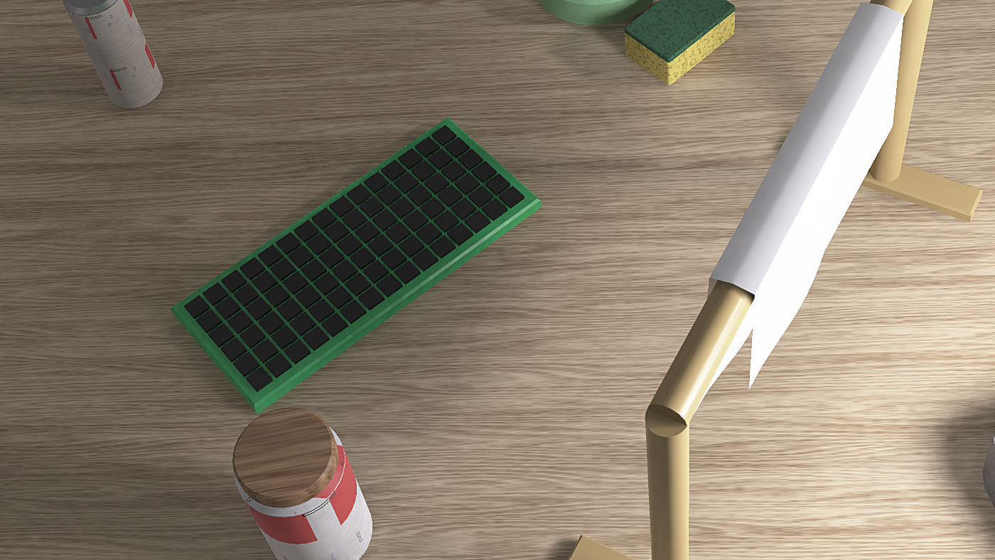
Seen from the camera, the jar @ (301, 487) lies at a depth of 1.0 metres.
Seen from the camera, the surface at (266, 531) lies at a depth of 1.1 metres.
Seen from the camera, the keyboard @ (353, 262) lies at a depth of 1.3 metres.
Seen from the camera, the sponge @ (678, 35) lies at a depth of 1.3 metres.
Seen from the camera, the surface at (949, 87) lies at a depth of 1.3 metres.
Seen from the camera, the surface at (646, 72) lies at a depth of 1.4 metres.
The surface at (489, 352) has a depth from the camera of 1.2 metres.
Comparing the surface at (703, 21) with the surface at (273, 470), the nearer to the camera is the surface at (273, 470).
